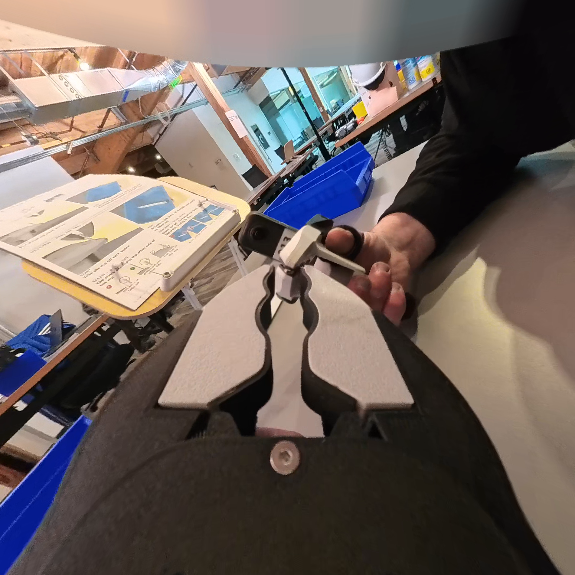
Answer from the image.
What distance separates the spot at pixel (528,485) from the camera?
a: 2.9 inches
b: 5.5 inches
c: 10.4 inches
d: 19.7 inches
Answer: b
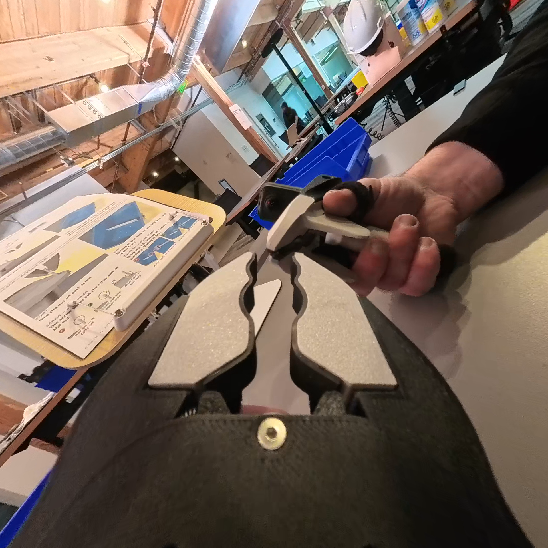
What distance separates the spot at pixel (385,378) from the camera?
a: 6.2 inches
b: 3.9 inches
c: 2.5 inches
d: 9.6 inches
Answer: c
